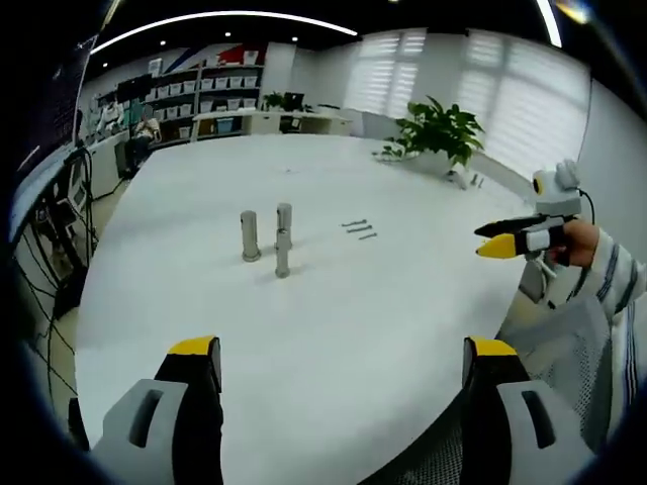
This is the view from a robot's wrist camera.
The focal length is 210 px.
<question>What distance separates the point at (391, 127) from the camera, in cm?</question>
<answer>roughly 139.4cm</answer>
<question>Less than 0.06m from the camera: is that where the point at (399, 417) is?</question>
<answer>no</answer>
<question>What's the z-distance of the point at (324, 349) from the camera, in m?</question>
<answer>roughly 0.192m</answer>
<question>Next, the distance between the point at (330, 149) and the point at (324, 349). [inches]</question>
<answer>roughly 32.8in</answer>
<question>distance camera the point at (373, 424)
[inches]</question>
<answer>roughly 5.4in</answer>
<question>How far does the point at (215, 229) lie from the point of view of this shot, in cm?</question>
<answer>roughly 30.0cm</answer>
